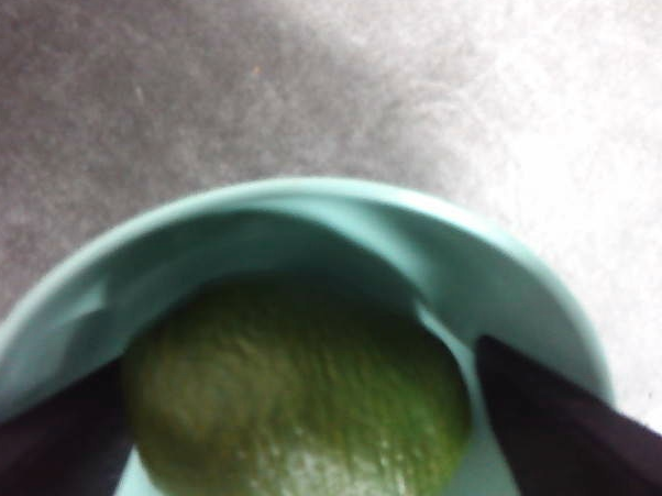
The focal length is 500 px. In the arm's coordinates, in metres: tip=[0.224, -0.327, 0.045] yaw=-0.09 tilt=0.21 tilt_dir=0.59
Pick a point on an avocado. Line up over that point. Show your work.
Avocado: at (293, 390)
Spot straight below the gripper: (322, 352)
Error right in the picture ≈ -0.010 m
Error up in the picture ≈ 0.006 m, ignoring height (the point only appears below the landing spot because of the viewpoint)
Picture right, in the arm's axes = (cos(yaw), sin(yaw)) = (cos(-0.09), sin(-0.09)) = (0.996, -0.090)
Picture up, in the arm's axes = (-sin(yaw), cos(yaw)) = (0.090, 0.996)
Move = error right * picture right + error up * picture up = -0.010 * (0.996, -0.090) + 0.006 * (0.090, 0.996) = (-0.009, 0.007) m
Goal = tip + move = (0.224, -0.327) + (-0.009, 0.007) = (0.215, -0.320) m
Distance to move = sqrt((-0.009)^2 + 0.007^2) = 0.011 m
Lined up to begin with (within 0.02 m)? 0.011 < 0.02, so yes
